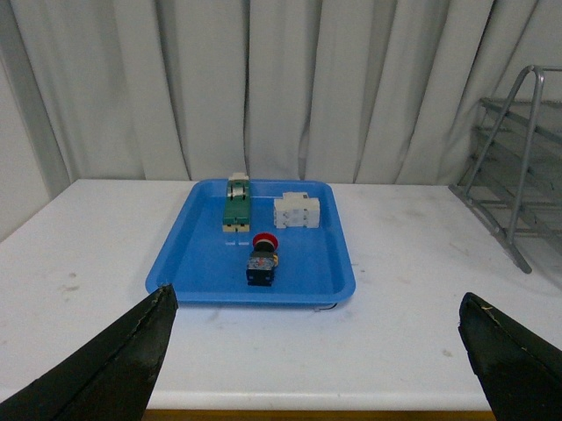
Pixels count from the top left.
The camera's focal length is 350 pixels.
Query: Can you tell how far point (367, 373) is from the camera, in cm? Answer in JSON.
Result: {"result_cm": 37.2}
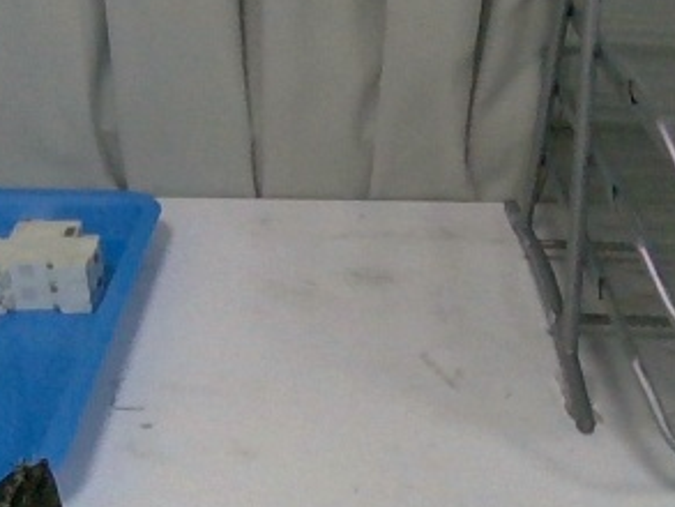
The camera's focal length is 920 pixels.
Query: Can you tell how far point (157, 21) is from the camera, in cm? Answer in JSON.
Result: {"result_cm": 66.6}
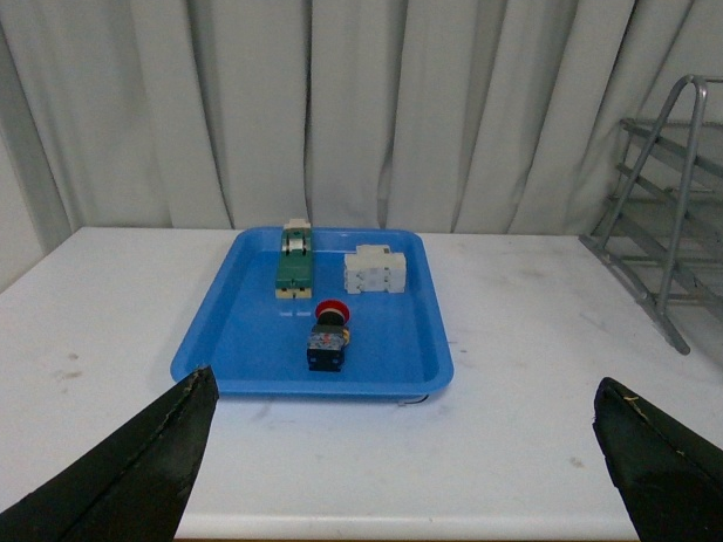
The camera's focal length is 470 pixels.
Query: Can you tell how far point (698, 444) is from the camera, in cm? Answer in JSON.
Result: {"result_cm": 7.8}
